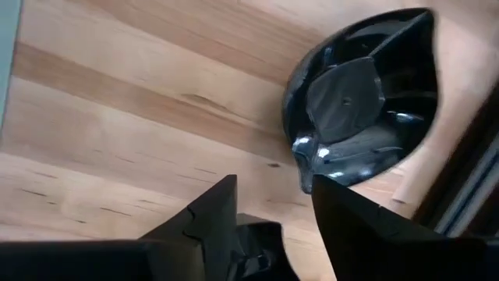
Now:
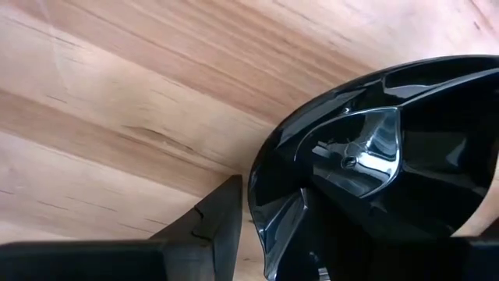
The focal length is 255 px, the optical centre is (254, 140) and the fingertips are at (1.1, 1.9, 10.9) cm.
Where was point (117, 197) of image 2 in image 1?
[175, 151]
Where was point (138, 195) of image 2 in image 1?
[191, 149]
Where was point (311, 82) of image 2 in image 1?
[301, 55]
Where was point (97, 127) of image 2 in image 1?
[163, 96]
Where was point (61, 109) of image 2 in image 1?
[141, 85]
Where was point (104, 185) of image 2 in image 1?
[166, 141]
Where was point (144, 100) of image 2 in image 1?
[195, 75]
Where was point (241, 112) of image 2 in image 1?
[259, 79]
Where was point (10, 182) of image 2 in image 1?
[100, 142]
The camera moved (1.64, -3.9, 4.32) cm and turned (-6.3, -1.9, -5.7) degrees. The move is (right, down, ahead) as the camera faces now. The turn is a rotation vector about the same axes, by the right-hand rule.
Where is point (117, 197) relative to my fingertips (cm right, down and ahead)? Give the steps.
Match in image 1: (175, 151)
Lens distortion: small
With the camera's turn undone = (175, 151) rotated by (6.3, 1.9, 5.7) degrees = (185, 116)
Disparity in y = 116 - 197 = -81 px
Pixels from centre = 116 - 140 = -24 px
Depth = (focal length * move down - pixels from centre * move ahead) / disparity = (255 * (-3.9) - (-24) * 4.32) / (-81) = (-994.5 - (-103.68)) / (-81) = -890.82 / (-81) = 11.0 cm
Right of the camera = (x - centre x) * depth / focal length = (117 - 254) * 11.0 / 255 = -5.9 cm
Down from the camera = (y - centre y) * depth / focal length = (197 - 140) * 11.0 / 255 = 2.5 cm
From the fingertips = (right, down, depth) - fingertips = (-5.9, 2.5, 11.0) - (1.1, 1.9, 10.9) = (-7.0, 0.6, 0.1) cm
Would closing now pinch that exact spot? no
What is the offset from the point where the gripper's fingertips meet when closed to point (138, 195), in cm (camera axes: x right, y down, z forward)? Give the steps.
Match in image 1: (191, 149)
Lens distortion: small
With the camera's turn undone = (191, 149) rotated by (6.3, 1.9, 5.7) degrees = (201, 115)
Disparity in y = 115 - 195 = -80 px
Pixels from centre = 115 - 140 = -25 px
Depth = (focal length * move down - pixels from centre * move ahead) / disparity = (255 * (-3.9) - (-25) * 4.32) / (-80) = (-994.5 - (-108)) / (-80) = -886.5 / (-80) = 11.1 cm
Right of the camera = (x - centre x) * depth / focal length = (138 - 254) * 11.1 / 255 = -5.0 cm
Down from the camera = (y - centre y) * depth / focal length = (195 - 140) * 11.1 / 255 = 2.4 cm
From the fingertips = (right, down, depth) - fingertips = (-5.0, 2.4, 11.1) - (1.1, 1.9, 10.9) = (-6.1, 0.5, 0.2) cm
Would closing now pinch that exact spot? no
